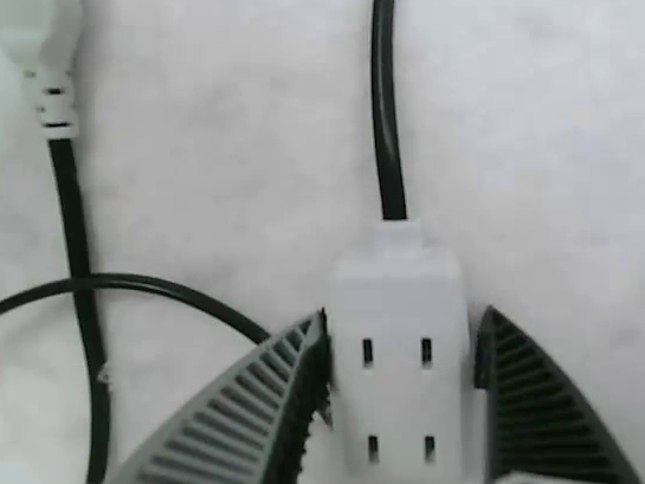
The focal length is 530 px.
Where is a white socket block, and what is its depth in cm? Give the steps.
Location: (395, 310)
Edge pixels: (396, 221), (401, 479)
Apparent size = √((401 - 396)² + (479 - 221)²) = 258 px
Real size ≈ 5.7 cm
Distance = focal length × real size / apparent size = 530 × 5.7 / 258 = 11.7 cm
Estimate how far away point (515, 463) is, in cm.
8.2
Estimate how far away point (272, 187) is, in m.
0.126
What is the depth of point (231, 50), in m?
0.119
